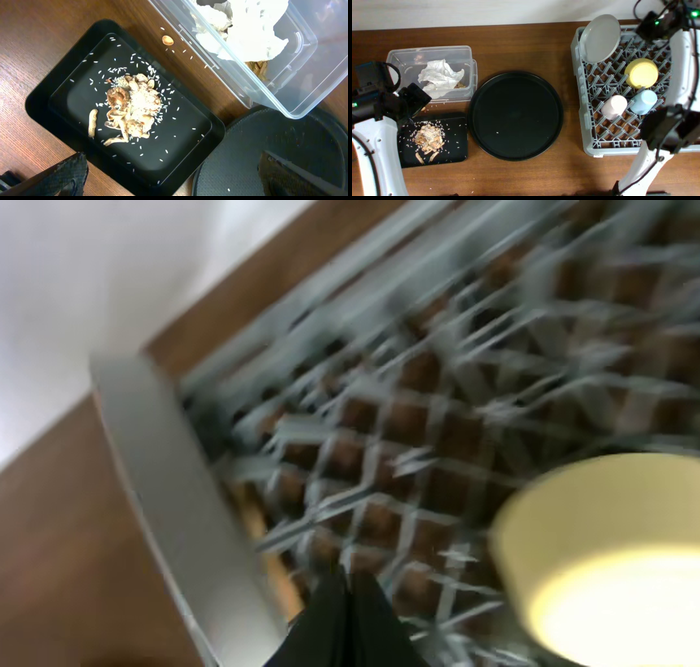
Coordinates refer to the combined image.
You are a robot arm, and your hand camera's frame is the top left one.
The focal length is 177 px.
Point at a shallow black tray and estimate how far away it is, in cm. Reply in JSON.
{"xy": [49, 103], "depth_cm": 29.3}
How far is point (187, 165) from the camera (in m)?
0.319
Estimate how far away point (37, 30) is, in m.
0.282
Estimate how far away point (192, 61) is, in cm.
31.9
